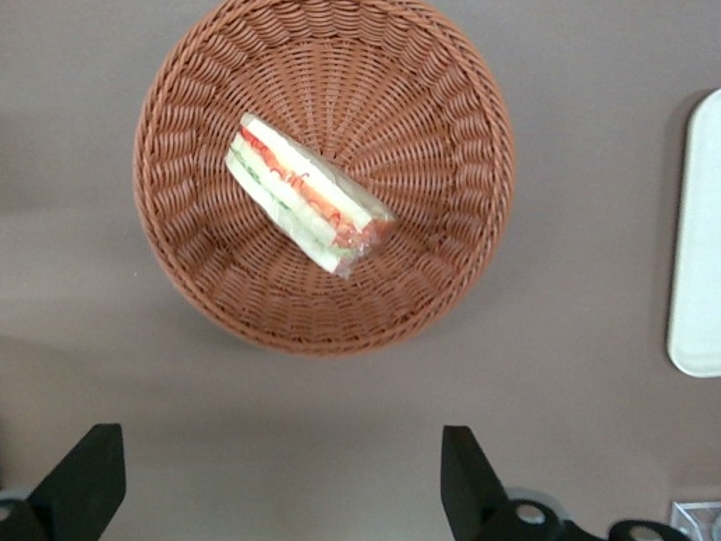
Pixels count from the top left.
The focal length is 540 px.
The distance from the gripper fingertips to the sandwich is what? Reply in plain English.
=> About 23.2 cm.
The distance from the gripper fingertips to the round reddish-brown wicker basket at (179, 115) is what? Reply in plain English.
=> About 32.4 cm.
